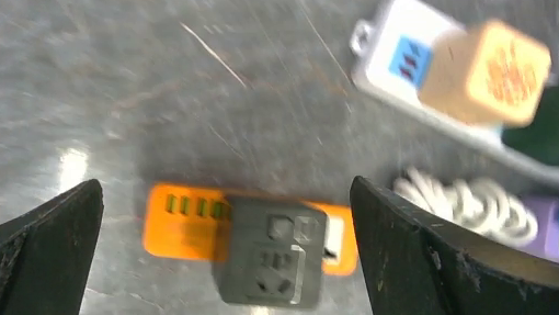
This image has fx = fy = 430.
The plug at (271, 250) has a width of 2.2in.
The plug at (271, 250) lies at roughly 9.7in from the camera.
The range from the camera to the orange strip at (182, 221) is 11.8in.
